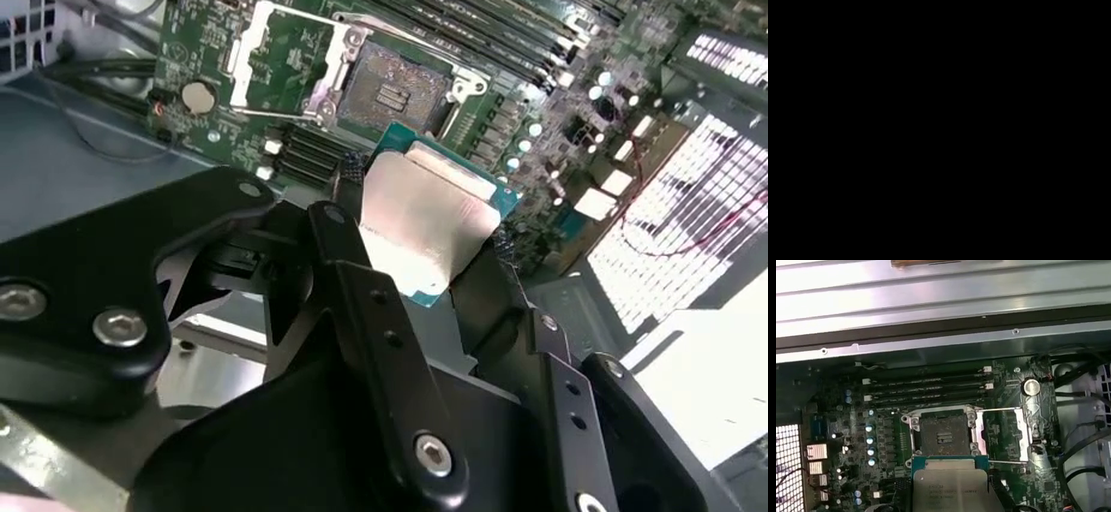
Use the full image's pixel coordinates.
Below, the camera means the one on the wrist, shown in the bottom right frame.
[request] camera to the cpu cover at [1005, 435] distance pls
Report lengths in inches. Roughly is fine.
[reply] Roughly 13 in
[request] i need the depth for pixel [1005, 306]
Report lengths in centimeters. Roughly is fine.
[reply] Roughly 36 cm
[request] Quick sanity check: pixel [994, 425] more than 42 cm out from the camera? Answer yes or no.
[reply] No
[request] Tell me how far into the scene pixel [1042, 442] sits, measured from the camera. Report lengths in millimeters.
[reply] Roughly 323 mm
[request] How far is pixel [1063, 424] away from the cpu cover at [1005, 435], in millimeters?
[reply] Roughly 81 mm
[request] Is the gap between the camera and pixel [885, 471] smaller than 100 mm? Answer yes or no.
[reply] No
